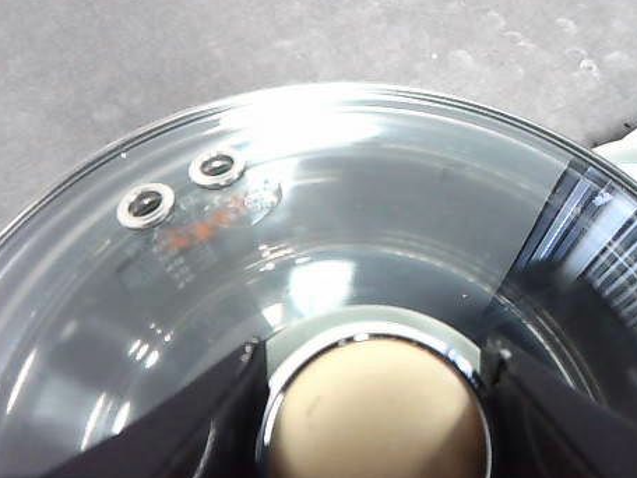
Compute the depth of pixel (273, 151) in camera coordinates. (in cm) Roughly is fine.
20
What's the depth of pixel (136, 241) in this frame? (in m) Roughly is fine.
0.20
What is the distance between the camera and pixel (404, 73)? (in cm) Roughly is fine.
38
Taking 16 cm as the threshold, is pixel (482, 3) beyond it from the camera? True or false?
true
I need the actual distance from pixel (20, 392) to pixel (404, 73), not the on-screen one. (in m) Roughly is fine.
0.27
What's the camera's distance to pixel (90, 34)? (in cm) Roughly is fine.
40
